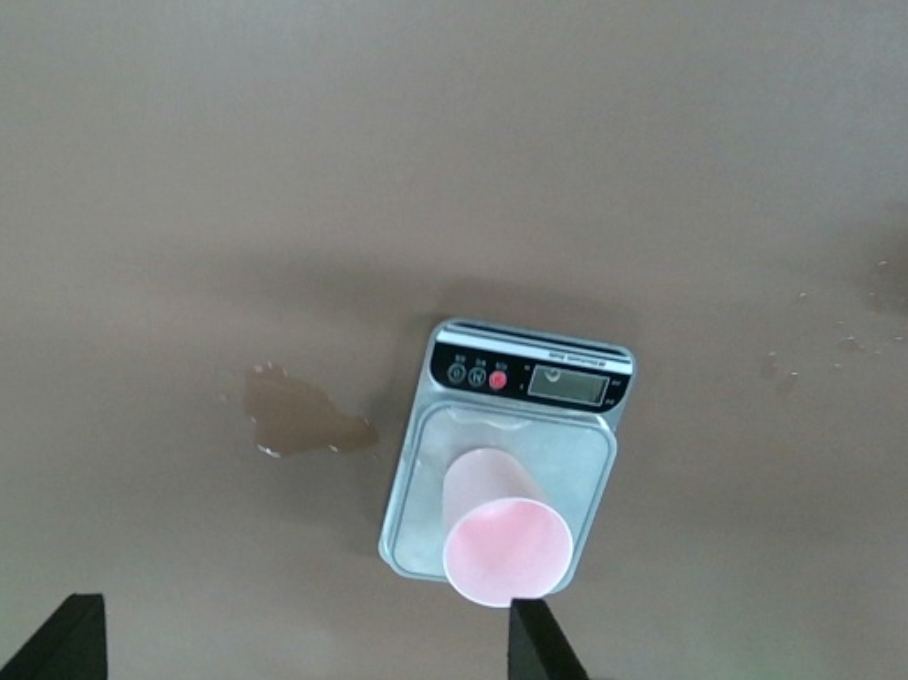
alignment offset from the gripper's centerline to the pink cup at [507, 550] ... right 10 centimeters and down 7 centimeters
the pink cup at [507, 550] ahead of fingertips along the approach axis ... 24 centimeters
